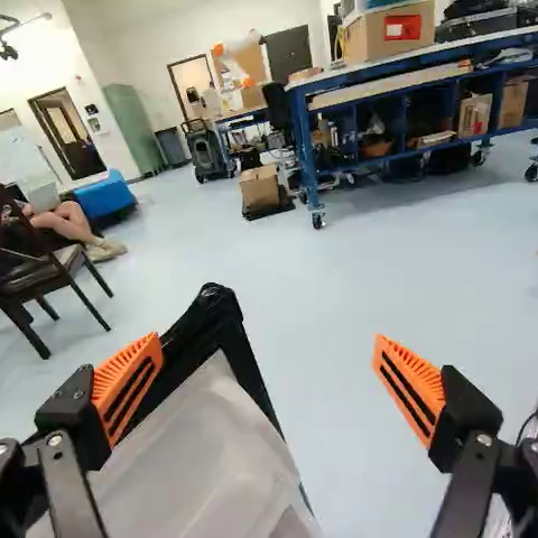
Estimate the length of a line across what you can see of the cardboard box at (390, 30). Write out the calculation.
Actual span ≈ 51.7 cm
Edges: (345, 40), (434, 21)
Span in the image = √((434 - 345)² + (40 - 21)²) = 91 px
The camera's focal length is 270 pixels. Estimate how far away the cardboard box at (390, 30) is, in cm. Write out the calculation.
Depth = focal length · actual span / span in the image = 270 · 51.7 / 91 = 153.4 cm
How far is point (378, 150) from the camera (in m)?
2.11
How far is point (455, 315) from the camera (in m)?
1.17
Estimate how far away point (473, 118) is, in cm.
187.9
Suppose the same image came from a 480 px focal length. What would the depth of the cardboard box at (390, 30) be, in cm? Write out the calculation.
Depth = focal length · actual span / span in the image = 480 · 51.7 / 91 = 272.7 cm
